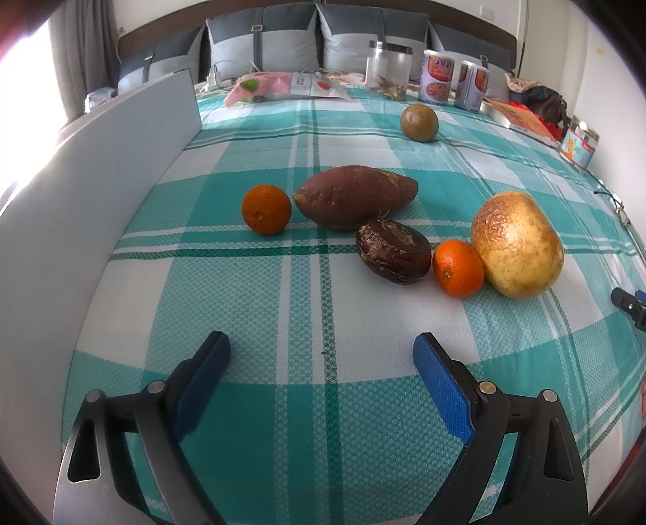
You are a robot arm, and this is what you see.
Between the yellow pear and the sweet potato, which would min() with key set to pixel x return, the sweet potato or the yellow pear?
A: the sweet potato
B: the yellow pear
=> A
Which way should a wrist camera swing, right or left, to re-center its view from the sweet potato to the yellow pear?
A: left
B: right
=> B
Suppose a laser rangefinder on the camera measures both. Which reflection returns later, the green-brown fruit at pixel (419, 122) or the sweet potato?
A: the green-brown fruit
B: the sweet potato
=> A
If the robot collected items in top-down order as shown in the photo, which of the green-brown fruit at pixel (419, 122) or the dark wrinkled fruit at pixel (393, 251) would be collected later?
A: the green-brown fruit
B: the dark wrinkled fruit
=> B
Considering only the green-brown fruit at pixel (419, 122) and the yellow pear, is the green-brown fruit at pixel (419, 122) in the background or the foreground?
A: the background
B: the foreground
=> A
